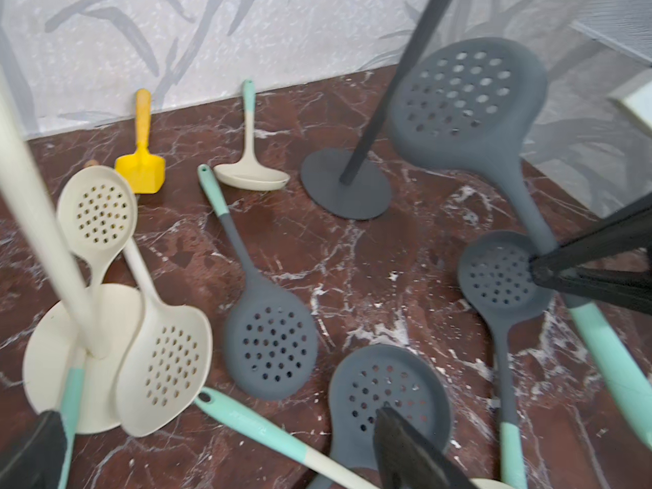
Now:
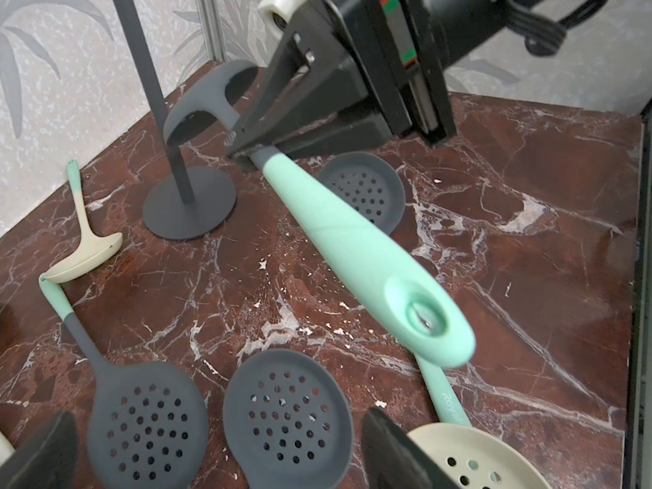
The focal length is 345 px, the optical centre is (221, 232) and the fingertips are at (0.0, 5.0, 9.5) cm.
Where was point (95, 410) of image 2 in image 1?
[244, 303]
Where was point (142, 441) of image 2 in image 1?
[268, 347]
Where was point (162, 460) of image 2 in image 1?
[276, 370]
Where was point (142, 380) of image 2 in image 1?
[286, 305]
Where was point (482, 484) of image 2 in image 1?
out of view
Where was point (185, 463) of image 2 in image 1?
[290, 384]
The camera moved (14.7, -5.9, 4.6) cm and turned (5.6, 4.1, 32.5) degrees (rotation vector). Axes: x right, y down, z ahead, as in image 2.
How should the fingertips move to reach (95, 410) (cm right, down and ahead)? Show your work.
In image 1: (244, 303)
Lens distortion: small
Without the rotation = (244, 303) rotated by (-5.6, -4.1, -32.5) degrees = (265, 319)
Disparity in x = 265 - 95 = 170 px
Pixels from centre = 265 - 221 = 44 px
Depth = (focal length * move right - pixels from centre * move ahead) / disparity = (345 * 14.7 - 44 * 4.6) / 170 = (5071.5 - 202.4) / 170 = 4869.1 / 170 = 28.6 cm
Right of the camera ~ -10.5 cm
Down from the camera ~ 13.9 cm
Offset = (right, down, depth) - fingertips = (-10.5, 13.9, 28.6) - (0.0, 5.0, 9.5) = (-10.5, 8.9, 19.1) cm
Between the fingers? no
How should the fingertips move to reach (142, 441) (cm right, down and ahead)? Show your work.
In image 1: (268, 347)
Lens distortion: small
Without the rotation = (268, 347) rotated by (-5.6, -4.1, -32.5) degrees = (310, 344)
Disparity in x = 310 - 142 = 168 px
Pixels from centre = 310 - 221 = 89 px
Depth = (focal length * move right - pixels from centre * move ahead) / disparity = (345 * 14.7 - 89 * 4.6) / 168 = (5071.5 - 409.4) / 168 = 4662.1 / 168 = 27.8 cm
Right of the camera ~ -6.3 cm
Down from the camera ~ 15.8 cm
Offset = (right, down, depth) - fingertips = (-6.3, 15.8, 27.8) - (0.0, 5.0, 9.5) = (-6.3, 10.8, 18.3) cm
Between the fingers? no
